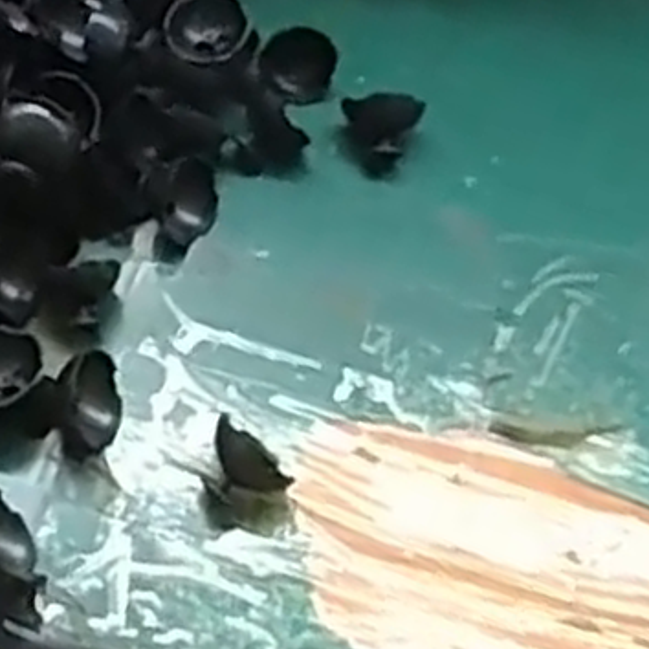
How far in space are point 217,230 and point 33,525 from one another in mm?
113

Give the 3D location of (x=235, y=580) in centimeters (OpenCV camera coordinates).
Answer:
(-2.5, 6.9, 36.9)

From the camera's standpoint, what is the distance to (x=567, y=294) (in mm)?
431

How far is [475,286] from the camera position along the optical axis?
0.430 m

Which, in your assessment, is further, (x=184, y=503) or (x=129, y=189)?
(x=129, y=189)

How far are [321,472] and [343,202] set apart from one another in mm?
97

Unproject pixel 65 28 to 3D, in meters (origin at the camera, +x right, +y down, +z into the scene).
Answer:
(-0.084, -0.097, 0.429)

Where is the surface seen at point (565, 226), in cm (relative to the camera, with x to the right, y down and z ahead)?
(7.7, -3.2, 44.5)

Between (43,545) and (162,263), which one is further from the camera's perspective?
(162,263)

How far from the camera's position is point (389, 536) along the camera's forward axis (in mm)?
381

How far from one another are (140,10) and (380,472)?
0.172m

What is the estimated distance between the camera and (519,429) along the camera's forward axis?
40.4 cm

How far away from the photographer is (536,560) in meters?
0.386

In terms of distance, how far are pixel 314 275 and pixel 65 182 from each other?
8.3 centimetres

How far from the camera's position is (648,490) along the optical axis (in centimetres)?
40.0

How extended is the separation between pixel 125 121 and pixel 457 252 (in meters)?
0.114

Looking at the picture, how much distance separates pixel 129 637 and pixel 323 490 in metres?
0.068

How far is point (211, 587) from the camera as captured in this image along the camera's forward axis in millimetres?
367

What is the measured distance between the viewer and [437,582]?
378 mm

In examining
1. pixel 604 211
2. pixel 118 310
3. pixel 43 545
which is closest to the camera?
pixel 43 545

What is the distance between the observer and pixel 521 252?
1.439ft

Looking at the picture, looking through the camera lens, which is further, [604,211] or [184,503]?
[604,211]

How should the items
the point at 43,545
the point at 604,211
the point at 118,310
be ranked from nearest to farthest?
the point at 43,545 < the point at 118,310 < the point at 604,211
